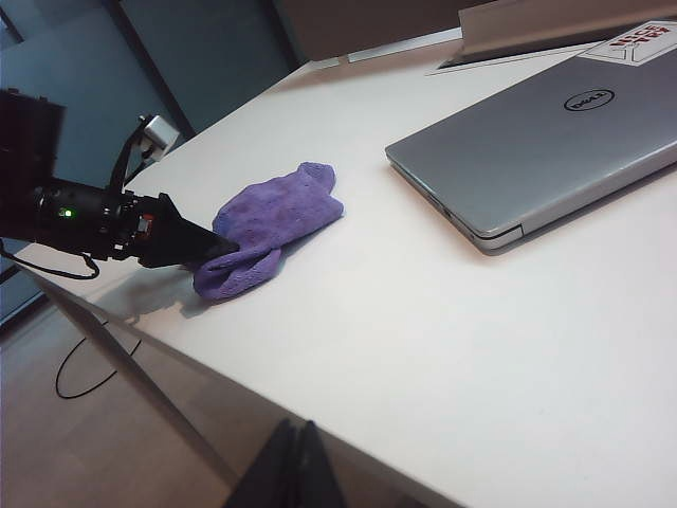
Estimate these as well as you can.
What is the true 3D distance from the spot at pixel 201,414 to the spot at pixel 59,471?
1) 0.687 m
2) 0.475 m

2)

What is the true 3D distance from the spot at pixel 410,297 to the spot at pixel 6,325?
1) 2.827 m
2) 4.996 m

1)

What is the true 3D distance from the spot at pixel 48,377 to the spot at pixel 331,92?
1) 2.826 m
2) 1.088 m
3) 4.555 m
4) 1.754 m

4)

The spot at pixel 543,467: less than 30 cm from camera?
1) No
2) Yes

2)

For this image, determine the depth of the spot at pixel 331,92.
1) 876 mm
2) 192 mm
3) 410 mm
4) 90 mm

1)

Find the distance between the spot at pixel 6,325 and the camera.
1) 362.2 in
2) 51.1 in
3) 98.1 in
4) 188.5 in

3)

